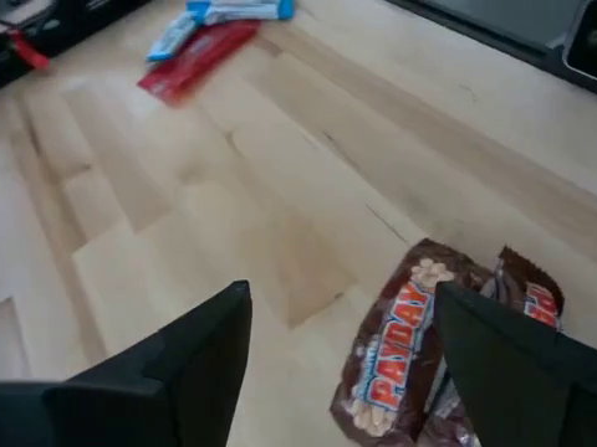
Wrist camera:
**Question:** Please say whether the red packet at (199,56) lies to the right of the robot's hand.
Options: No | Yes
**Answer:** No

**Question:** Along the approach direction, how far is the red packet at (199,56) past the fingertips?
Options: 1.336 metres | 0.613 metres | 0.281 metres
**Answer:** 0.281 metres

